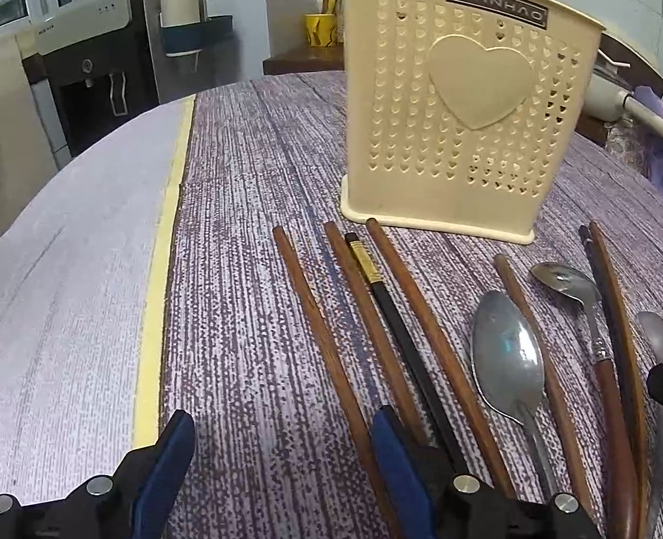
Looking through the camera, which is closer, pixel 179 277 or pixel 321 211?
pixel 179 277

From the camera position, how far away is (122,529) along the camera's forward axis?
0.050 m

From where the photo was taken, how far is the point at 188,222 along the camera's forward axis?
21.7 cm

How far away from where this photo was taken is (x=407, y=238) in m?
0.213

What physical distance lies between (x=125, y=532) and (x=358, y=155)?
7.61 inches

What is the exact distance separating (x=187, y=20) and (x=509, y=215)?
0.692 m

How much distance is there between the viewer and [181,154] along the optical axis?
300 mm

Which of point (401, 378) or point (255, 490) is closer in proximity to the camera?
point (255, 490)

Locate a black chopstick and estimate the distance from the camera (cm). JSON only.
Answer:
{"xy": [401, 333], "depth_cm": 15.5}

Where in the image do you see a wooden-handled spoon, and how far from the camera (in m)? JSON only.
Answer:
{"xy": [569, 280], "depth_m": 0.179}

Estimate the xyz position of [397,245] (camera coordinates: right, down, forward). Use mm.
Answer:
(38, -14, 207)

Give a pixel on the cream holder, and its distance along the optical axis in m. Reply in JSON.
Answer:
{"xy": [466, 102], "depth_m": 0.163}

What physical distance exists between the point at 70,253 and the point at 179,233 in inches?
3.17

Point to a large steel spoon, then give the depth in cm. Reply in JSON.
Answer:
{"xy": [508, 357], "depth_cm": 13.3}

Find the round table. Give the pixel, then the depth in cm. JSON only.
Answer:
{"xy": [57, 303], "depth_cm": 16.2}

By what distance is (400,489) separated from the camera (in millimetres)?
79

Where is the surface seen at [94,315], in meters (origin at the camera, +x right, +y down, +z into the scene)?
(-0.122, 0.021, 0.158)

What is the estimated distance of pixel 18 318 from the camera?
0.152 m

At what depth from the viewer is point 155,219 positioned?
220 millimetres

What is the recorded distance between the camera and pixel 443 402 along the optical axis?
134mm

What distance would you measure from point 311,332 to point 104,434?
0.099 meters

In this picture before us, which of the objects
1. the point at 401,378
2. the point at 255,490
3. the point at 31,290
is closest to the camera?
the point at 255,490
